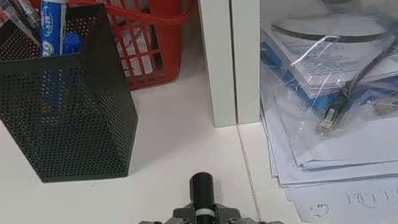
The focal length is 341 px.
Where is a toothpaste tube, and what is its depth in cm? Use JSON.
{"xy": [51, 4], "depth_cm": 22.1}
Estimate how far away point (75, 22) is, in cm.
25.1
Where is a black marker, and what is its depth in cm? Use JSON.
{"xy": [202, 192], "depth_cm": 21.2}
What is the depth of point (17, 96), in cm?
21.1
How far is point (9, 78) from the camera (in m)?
0.202
